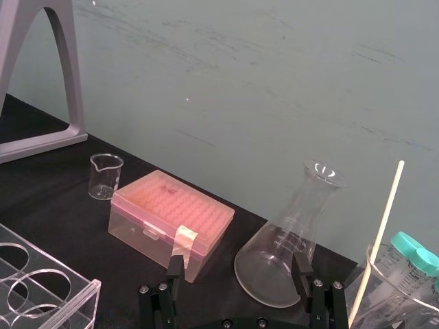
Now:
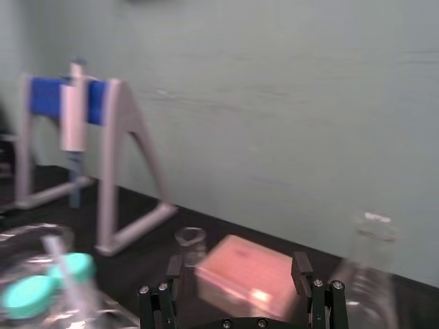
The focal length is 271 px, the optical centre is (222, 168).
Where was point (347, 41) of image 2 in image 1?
[309, 11]
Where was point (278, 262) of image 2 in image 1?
[206, 204]
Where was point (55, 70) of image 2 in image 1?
out of view
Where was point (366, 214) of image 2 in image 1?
[316, 165]
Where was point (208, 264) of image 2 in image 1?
[127, 194]
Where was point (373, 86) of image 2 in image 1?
[319, 64]
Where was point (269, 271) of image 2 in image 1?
[197, 212]
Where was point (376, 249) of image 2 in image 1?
[318, 197]
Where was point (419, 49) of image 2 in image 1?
[365, 42]
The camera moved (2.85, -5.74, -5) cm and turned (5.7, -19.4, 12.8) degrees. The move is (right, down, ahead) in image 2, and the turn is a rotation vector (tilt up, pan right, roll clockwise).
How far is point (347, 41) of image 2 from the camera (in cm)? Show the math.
Same point in image 1: (309, 11)
Lens distortion: small
With the camera's turn undone = (309, 11) rotated by (-5.7, 19.4, -12.8) degrees = (376, -3)
Parallax in y = -3 - 41 = -44 px
Pixels from centre = -3 - 168 = -171 px
Depth = (focal length · move down - pixels from centre · move ahead) / parallax = (271 · (-5.74) - (-171) · (-5)) / (-44) = (-1555.54 - 855) / (-44) = -2410.54 / (-44) = 54.8 cm
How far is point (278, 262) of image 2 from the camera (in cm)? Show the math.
Same point in image 1: (206, 204)
Lens distortion: small
With the camera's turn undone = (206, 204) rotated by (-5.7, 19.4, -12.8) degrees = (312, 226)
Parallax in y = 226 - 262 = -36 px
Pixels from centre = 226 - 168 = 58 px
Depth = (focal length · move down - pixels from centre · move ahead) / parallax = (271 · (-5.74) - 58 · (-5)) / (-36) = (-1555.54 - (-290)) / (-36) = -1265.54 / (-36) = 35.2 cm
